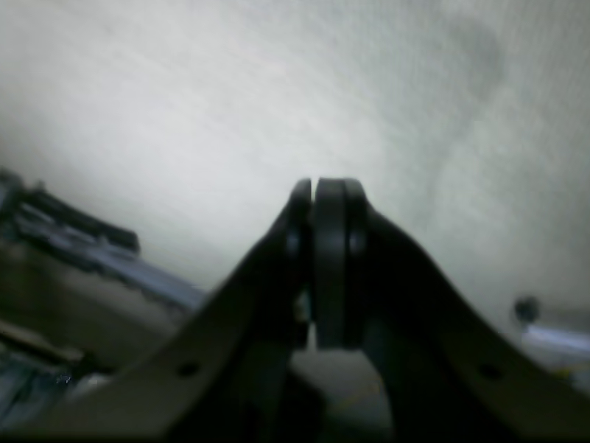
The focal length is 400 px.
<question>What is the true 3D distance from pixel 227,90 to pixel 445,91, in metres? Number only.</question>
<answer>0.13</answer>
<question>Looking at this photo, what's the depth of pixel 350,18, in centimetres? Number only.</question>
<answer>20</answer>
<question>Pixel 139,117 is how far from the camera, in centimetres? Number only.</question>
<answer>28</answer>
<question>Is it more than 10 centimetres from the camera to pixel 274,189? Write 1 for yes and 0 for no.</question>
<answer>1</answer>
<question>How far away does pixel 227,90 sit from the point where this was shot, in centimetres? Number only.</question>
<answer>25</answer>
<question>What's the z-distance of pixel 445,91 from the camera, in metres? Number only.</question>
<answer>0.21</answer>
